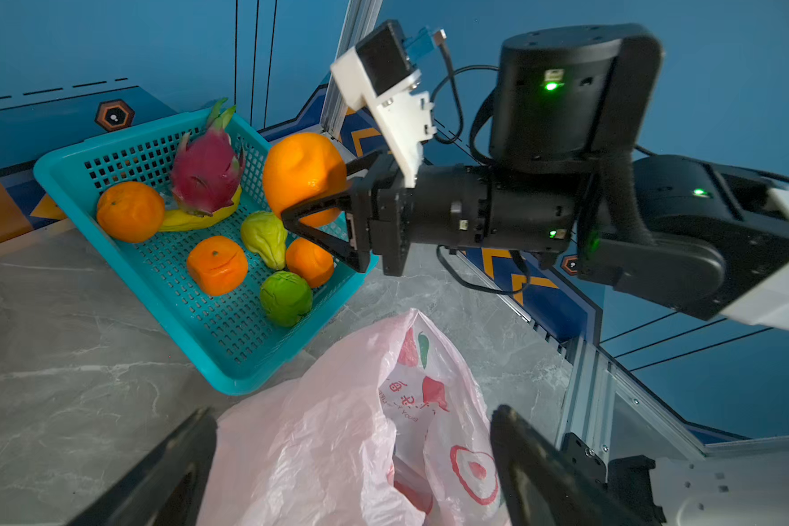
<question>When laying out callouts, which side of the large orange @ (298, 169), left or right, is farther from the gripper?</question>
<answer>Left</answer>
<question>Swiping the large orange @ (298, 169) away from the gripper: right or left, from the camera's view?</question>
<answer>Left</answer>
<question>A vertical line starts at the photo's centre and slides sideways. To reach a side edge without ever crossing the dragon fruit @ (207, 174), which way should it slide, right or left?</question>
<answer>Right</answer>
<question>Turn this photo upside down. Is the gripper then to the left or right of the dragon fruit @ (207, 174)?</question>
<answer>Left</answer>
